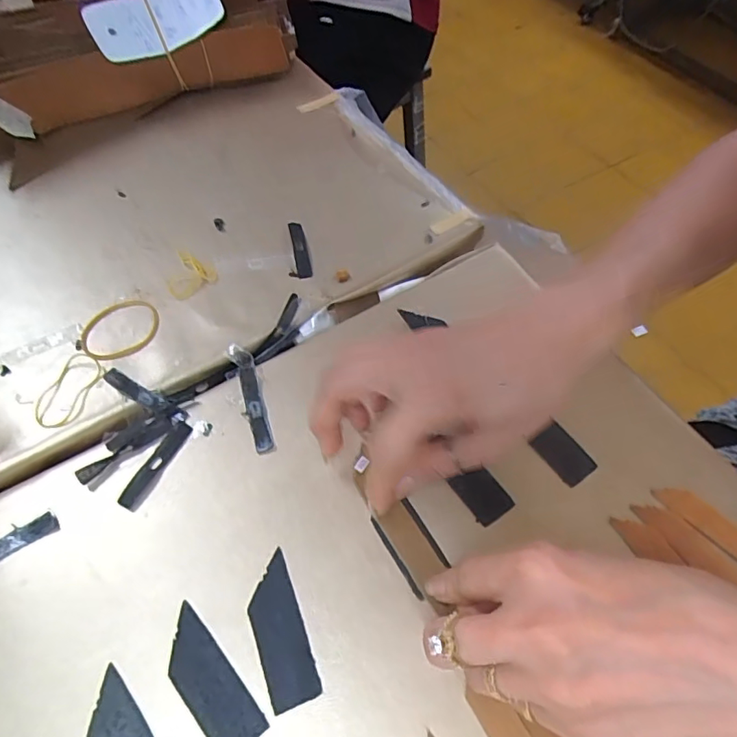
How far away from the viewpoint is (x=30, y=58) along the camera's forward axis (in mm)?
395

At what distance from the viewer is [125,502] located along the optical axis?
27.5 cm

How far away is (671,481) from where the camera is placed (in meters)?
0.287

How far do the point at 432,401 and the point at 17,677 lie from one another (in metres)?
0.220

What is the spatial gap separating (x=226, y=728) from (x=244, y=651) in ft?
0.098

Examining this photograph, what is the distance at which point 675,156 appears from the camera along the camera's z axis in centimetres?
176.0

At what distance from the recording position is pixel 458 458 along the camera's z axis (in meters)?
0.258

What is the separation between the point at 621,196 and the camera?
5.285 ft

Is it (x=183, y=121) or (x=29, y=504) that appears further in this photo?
(x=183, y=121)

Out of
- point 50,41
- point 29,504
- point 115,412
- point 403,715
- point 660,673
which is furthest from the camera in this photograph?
point 50,41

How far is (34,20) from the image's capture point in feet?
1.327

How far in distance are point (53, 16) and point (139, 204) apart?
6.70 inches

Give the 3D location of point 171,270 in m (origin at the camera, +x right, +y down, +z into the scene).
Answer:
(-0.134, -0.066, 0.356)

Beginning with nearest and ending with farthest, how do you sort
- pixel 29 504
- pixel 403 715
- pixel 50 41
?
pixel 403 715 → pixel 29 504 → pixel 50 41

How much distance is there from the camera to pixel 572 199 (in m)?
1.585

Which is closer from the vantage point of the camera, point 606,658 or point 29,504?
point 606,658

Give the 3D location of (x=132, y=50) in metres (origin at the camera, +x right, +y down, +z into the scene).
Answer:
(-0.189, -0.254, 0.418)

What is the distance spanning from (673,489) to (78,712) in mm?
308

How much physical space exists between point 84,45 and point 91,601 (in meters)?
0.405

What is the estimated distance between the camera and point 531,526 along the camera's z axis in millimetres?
276

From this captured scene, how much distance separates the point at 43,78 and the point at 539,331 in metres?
0.419

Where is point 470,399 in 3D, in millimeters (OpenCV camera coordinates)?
(45, 14, 231)

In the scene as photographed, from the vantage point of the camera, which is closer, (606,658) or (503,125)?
(606,658)
